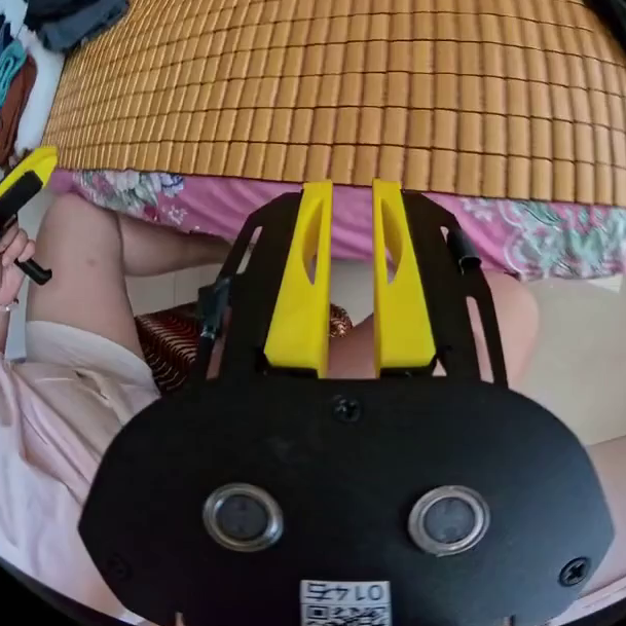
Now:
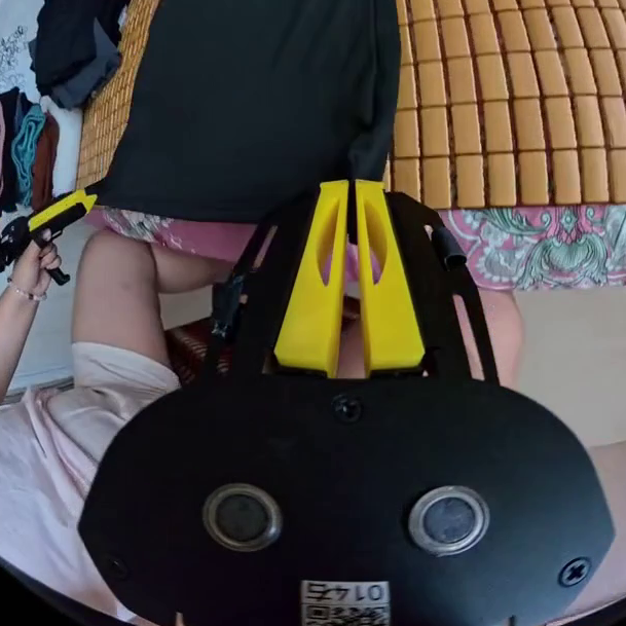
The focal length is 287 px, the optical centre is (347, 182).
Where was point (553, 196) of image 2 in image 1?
[575, 196]
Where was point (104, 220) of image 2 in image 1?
[73, 183]
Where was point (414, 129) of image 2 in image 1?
[477, 128]
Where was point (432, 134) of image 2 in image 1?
[491, 135]
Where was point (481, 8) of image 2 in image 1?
[532, 46]
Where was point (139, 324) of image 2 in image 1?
[107, 306]
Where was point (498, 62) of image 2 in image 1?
[542, 90]
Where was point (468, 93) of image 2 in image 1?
[520, 108]
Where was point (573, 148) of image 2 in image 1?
[589, 163]
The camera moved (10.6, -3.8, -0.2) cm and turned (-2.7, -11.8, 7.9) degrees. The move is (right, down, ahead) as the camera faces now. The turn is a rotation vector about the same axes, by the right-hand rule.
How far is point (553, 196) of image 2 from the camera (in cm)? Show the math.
Same point in image 1: (575, 196)
Lens distortion: too large to triangulate
Depth by eye ≈ 17.2 cm
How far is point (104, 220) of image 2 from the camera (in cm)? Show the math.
Same point in image 1: (73, 183)
Lens distortion: too large to triangulate
Depth by eye ≈ 48.0 cm
